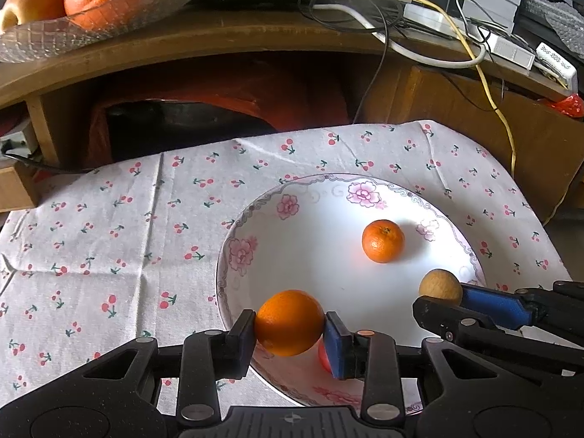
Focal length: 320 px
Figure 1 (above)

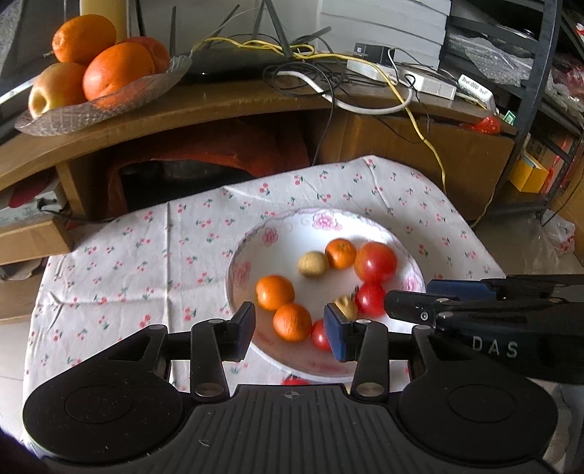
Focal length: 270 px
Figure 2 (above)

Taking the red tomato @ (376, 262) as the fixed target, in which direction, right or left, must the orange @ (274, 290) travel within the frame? right
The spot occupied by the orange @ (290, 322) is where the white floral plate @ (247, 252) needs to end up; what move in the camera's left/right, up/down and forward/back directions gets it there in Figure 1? 2.9 cm to the right, 3.0 cm down, 7.0 cm back
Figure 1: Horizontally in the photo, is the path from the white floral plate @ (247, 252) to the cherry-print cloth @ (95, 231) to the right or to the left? left
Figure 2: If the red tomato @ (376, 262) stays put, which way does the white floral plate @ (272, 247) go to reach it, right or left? right
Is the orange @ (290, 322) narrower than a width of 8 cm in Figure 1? yep
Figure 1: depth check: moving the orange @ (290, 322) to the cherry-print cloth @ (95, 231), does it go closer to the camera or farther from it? farther
